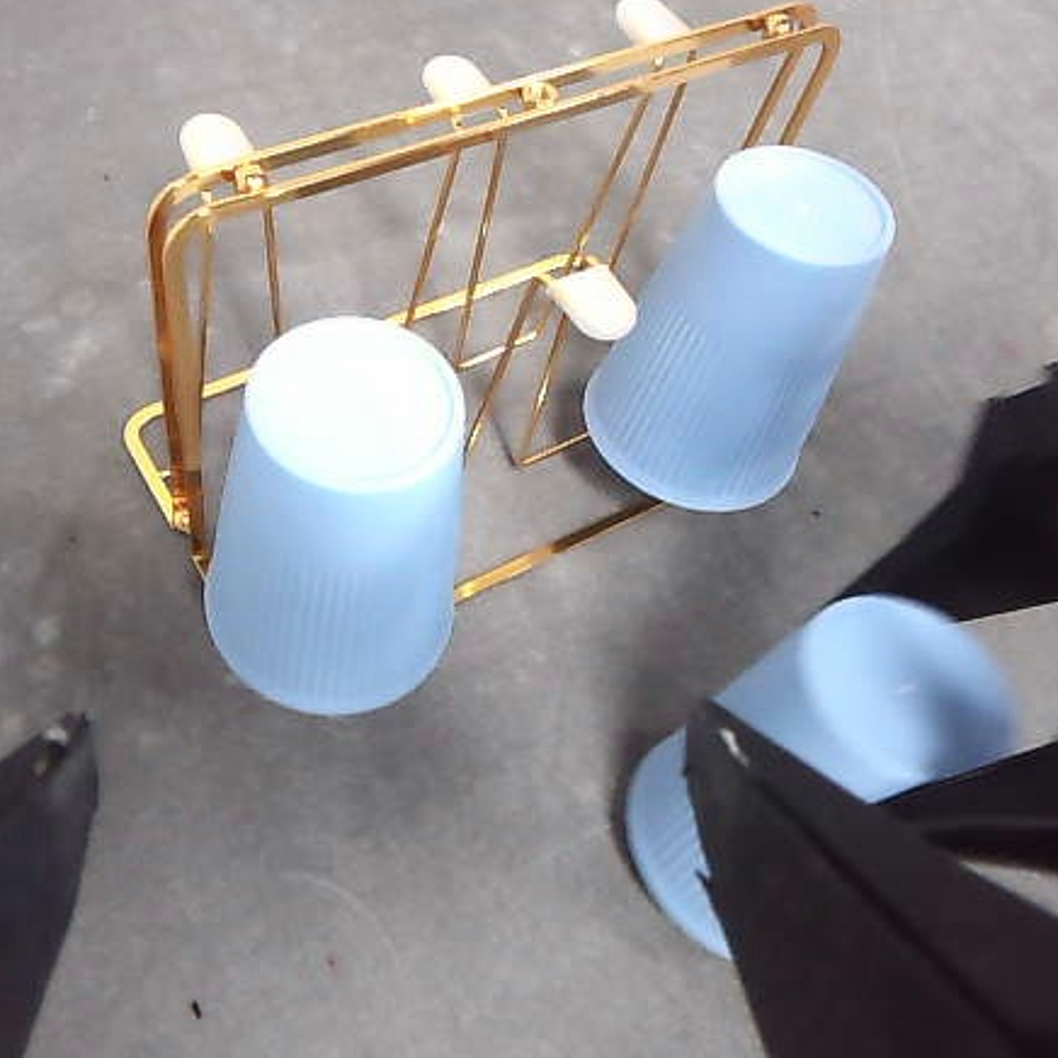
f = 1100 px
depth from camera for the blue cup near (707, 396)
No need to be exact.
0.37 m
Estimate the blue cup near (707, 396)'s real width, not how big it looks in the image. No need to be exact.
0.07 m
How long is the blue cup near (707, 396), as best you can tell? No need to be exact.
0.13 m
